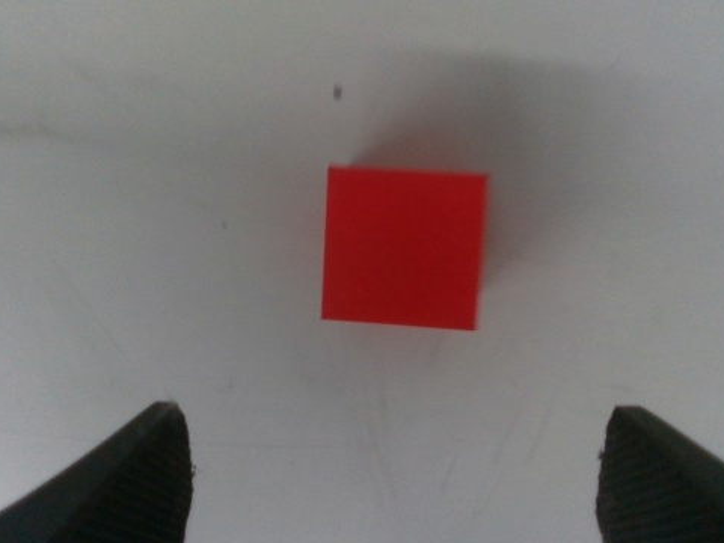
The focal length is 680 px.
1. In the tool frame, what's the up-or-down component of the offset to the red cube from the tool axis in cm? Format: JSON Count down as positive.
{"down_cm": -1.3}
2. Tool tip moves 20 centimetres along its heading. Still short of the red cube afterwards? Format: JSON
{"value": false}
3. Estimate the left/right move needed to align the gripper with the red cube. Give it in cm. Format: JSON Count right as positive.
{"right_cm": 0.8}
